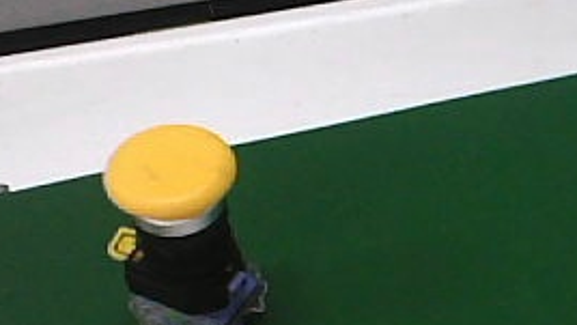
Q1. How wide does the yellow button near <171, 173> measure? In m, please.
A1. roughly 0.04 meters

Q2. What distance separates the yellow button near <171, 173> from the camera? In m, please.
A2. roughly 0.30 meters

